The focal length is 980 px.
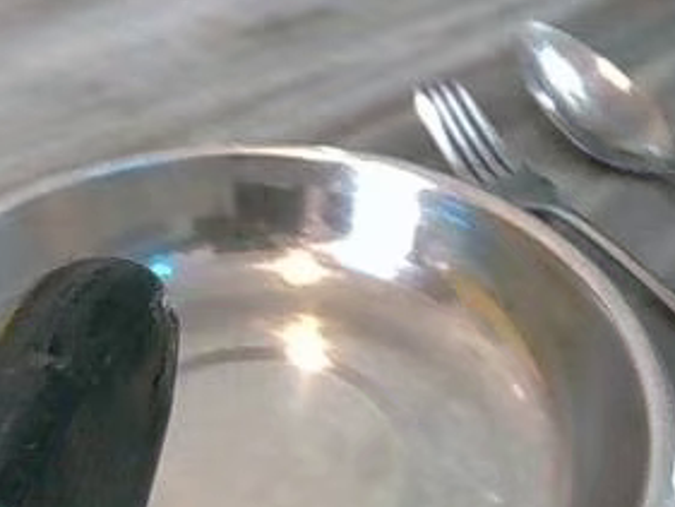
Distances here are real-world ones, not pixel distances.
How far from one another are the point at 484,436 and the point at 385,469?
2.2 centimetres

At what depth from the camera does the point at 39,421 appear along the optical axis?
0.231ft

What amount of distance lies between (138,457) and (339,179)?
0.500ft

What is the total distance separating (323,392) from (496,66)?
0.177 m

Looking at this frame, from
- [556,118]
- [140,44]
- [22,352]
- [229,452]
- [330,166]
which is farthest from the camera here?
[140,44]

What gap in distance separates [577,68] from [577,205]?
61 millimetres

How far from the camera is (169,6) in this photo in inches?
15.08

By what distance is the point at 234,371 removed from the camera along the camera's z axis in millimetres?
215

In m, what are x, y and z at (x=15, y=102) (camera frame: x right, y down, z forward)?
(-0.102, -0.048, 0.320)

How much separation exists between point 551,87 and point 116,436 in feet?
0.849

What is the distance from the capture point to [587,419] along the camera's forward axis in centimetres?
19.9

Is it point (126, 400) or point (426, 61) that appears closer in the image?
point (126, 400)

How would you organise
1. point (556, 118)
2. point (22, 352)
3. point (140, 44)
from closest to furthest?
1. point (22, 352)
2. point (556, 118)
3. point (140, 44)

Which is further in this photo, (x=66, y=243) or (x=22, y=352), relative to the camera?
(x=66, y=243)

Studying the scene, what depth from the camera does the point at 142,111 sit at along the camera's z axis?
0.318m

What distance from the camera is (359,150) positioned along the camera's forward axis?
29.8 cm

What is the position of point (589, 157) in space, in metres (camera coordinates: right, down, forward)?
(0.079, -0.030, 0.300)

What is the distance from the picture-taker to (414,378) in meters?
0.215

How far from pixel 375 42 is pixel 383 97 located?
0.150 feet

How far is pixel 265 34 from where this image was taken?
0.367 m

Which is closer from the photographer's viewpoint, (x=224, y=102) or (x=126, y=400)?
(x=126, y=400)

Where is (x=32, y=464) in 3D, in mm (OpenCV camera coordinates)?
(-20, 14, 67)

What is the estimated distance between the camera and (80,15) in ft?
1.225
